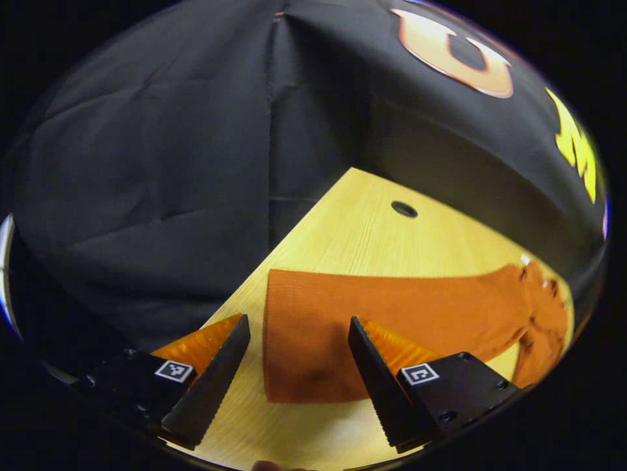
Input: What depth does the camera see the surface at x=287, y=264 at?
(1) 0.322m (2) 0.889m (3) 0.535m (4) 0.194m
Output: 4
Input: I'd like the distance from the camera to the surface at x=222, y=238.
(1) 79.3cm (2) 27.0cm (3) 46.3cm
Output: 3
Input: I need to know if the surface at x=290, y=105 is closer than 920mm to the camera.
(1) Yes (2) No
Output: 1
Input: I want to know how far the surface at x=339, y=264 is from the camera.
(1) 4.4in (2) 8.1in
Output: 2
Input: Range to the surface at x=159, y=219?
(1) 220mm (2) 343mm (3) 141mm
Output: 2
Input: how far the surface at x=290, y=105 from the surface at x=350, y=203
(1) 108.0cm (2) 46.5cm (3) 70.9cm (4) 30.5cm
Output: 4
